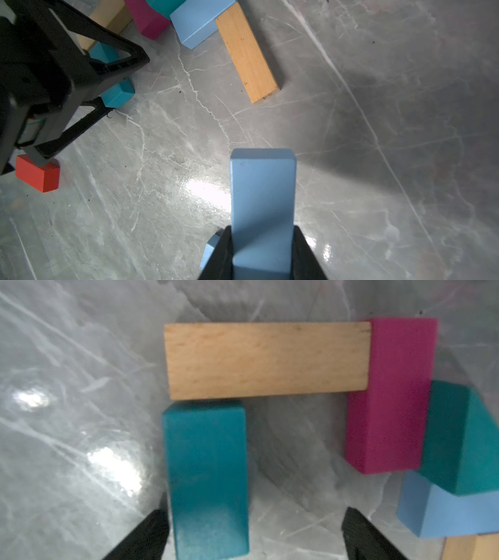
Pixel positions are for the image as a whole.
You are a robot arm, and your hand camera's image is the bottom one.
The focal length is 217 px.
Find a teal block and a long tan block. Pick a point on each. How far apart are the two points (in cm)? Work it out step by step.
Teal block: pixel (207, 480), depth ≈ 7.7 cm
Long tan block: pixel (268, 359), depth ≈ 7.4 cm
Difference in the image plane ≈ 4.5 cm
Depth difference = 7.7 − 7.4 = 0.3 cm
Total distance = √(difference in the image plane² + depth difference²) = √(4.5² + 0.3²) = 4.5 cm
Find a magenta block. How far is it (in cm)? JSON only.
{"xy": [392, 371], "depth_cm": 8.1}
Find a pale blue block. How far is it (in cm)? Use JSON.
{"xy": [461, 511], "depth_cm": 9.7}
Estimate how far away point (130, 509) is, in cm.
9.1
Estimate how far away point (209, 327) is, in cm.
7.0
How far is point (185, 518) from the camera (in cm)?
7.8
